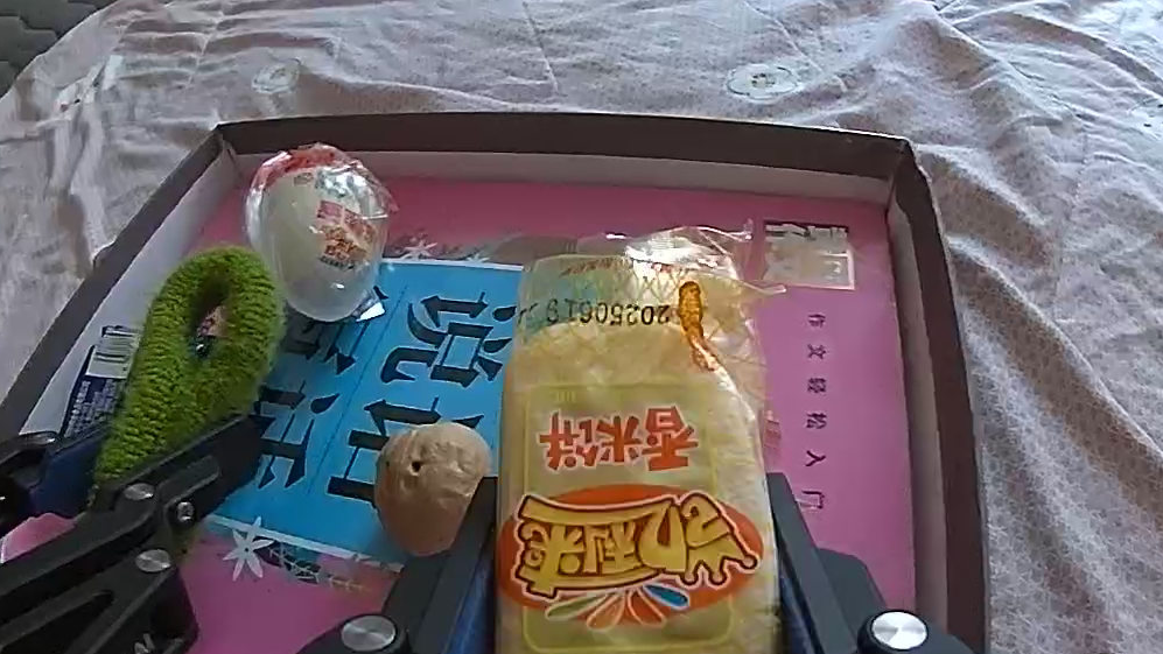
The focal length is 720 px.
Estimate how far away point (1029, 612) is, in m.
0.157
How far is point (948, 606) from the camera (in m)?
0.145
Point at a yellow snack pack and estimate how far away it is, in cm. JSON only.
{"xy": [639, 567], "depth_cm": 9.1}
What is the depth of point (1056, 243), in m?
0.243
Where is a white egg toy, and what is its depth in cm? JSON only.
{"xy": [315, 204], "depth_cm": 21.5}
